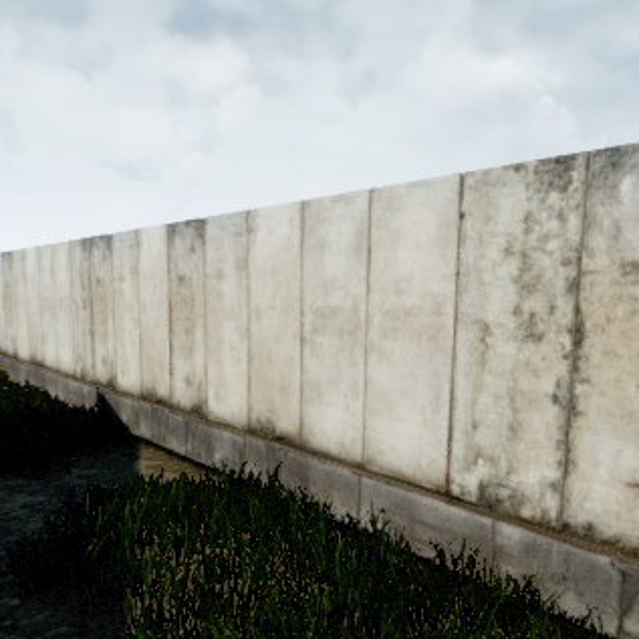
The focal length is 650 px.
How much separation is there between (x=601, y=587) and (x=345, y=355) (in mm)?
3570

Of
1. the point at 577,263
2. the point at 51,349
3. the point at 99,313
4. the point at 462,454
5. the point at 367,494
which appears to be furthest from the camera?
the point at 51,349

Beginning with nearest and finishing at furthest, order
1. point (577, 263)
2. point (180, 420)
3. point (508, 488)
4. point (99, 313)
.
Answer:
1. point (577, 263)
2. point (508, 488)
3. point (180, 420)
4. point (99, 313)

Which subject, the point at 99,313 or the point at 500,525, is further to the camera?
the point at 99,313

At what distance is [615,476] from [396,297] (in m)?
2.78

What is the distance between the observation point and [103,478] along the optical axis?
9532mm

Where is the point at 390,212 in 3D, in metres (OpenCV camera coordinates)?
(0.72, -1.03, 6.59)

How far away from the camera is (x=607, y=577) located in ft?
14.8

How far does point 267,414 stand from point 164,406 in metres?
3.21

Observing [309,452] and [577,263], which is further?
[309,452]

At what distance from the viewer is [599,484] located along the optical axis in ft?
15.3

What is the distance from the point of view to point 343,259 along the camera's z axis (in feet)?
23.5

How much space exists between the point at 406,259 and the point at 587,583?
133 inches

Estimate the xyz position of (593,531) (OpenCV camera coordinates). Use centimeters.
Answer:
(213, 164, 468)

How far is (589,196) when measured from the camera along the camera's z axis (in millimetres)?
4840

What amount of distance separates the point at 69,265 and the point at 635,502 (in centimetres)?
1305

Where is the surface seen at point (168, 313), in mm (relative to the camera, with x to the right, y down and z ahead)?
(-2408, -37, 10775)

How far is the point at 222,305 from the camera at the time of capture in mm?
9333

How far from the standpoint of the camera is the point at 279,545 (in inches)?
248

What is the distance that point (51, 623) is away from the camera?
5.14 m

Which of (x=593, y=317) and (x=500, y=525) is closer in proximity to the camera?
(x=593, y=317)

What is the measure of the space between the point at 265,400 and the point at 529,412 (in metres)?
4.10

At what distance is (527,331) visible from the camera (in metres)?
5.24
